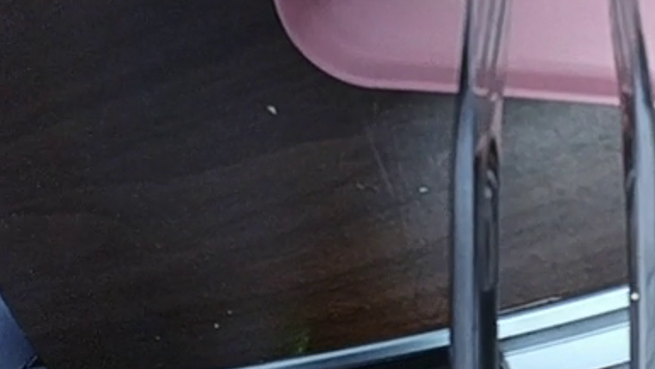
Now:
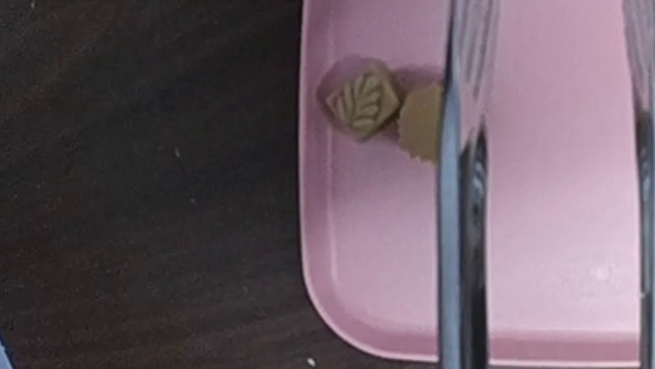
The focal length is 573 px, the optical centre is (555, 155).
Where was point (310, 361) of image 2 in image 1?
[271, 108]
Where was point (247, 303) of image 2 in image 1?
[200, 40]
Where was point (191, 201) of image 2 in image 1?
out of view
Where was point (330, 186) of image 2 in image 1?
out of view
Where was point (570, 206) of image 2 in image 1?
out of view
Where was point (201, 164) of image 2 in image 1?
out of view
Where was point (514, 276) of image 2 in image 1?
out of view
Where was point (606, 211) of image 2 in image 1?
out of view
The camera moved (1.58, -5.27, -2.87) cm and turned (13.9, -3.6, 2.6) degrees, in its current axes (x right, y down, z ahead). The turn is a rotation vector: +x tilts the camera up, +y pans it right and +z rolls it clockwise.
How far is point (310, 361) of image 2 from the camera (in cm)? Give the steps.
Match in image 1: (271, 108)
Lens distortion: too large to triangulate
Estimated depth ~ 21.3 cm
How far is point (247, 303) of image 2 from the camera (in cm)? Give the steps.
Match in image 1: (200, 40)
Lens distortion: too large to triangulate
Estimated depth ~ 20.8 cm
